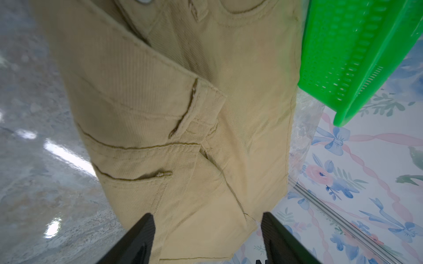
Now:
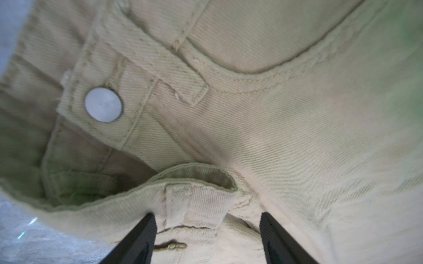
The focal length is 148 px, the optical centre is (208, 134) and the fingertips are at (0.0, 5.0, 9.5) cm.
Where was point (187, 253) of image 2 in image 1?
[172, 181]
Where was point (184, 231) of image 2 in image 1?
[178, 149]
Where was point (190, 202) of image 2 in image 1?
[205, 101]
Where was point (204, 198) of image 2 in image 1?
[211, 99]
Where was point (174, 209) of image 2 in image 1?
[197, 104]
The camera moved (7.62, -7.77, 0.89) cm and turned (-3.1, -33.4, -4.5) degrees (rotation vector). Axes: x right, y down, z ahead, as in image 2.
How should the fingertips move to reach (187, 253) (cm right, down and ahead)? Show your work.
In image 1: (172, 181)
Lens distortion: small
Corrected for the turn = (172, 181) rotated by (3.1, 33.4, 4.5) degrees = (257, 174)
Parallax in y = 174 - 253 = -79 px
Pixels from centre = 174 - 134 = 40 px
Depth = (focal length × move down - pixels from centre × move ahead) / parallax = (148 × (-7.77) - 40 × 0.89) / (-79) = (-1149.96 - 35.6) / (-79) = -1185.56 / (-79) = 15.0 cm
Right of the camera ≈ -2.1 cm
Down from the camera ≈ 11.3 cm
Offset = (right, down, depth) - fingertips = (-2.1, 11.3, 15.0) - (0.0, 5.0, 9.5) = (-2.1, 6.3, 5.5) cm
Would the fingertips close on that exact spot? no
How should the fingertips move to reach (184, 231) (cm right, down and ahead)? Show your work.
In image 1: (178, 149)
Lens distortion: small
Corrected for the turn = (178, 149) rotated by (3.1, 33.4, 4.5) degrees = (267, 142)
Parallax in y = 142 - 231 = -89 px
Pixels from centre = 142 - 134 = 8 px
Depth = (focal length × move down - pixels from centre × move ahead) / parallax = (148 × (-7.77) - 8 × 0.89) / (-89) = (-1149.96 - 7.12) / (-89) = -1157.08 / (-89) = 13.0 cm
Right of the camera ≈ -2.1 cm
Down from the camera ≈ 8.0 cm
Offset = (right, down, depth) - fingertips = (-2.1, 8.0, 13.0) - (0.0, 5.0, 9.5) = (-2.1, 3.0, 3.5) cm
Would the fingertips close on that exact spot? no
